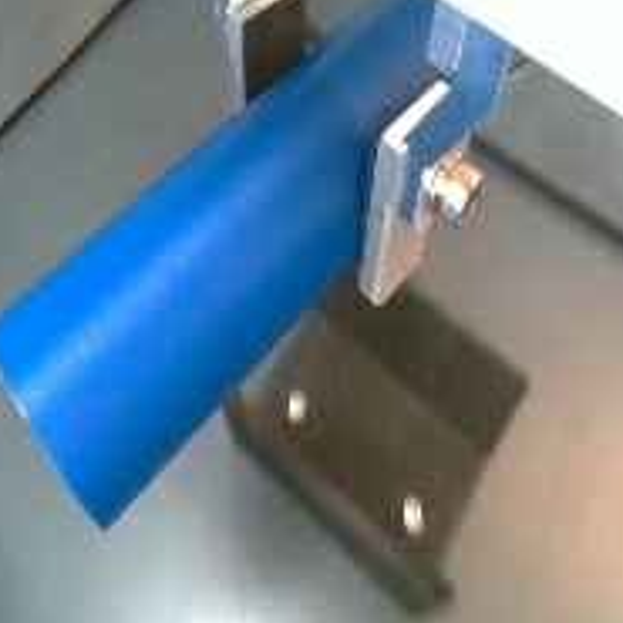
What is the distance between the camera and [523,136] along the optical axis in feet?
1.167

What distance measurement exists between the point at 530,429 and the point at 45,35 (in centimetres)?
39.2

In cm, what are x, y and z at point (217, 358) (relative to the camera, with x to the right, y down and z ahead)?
(-2.1, 0.8, 11.8)

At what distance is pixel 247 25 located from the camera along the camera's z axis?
13.8cm

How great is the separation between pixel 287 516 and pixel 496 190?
21.5 centimetres

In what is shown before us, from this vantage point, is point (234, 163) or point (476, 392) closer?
point (234, 163)

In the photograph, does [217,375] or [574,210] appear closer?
[217,375]

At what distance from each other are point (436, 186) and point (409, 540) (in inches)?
7.59

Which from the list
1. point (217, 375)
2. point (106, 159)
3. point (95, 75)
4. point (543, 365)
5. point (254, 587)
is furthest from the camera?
point (95, 75)

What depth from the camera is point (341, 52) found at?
0.475ft

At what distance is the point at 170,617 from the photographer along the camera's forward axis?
26.7cm

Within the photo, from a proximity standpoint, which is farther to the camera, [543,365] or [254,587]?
[543,365]

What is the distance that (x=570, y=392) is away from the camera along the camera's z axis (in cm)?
31.1

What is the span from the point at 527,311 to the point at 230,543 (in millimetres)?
205

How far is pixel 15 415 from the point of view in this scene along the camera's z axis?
0.995 feet

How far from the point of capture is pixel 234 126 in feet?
0.437

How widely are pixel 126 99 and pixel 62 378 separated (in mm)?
331

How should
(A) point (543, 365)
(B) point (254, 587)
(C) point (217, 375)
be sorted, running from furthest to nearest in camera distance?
1. (A) point (543, 365)
2. (B) point (254, 587)
3. (C) point (217, 375)

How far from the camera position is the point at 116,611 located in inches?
10.52

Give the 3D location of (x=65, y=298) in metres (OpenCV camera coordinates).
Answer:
(-0.051, -0.002, 0.107)

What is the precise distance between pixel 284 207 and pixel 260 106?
25 mm

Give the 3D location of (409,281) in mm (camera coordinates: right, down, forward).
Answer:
(61, -14, 337)

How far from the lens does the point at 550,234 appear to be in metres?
0.350
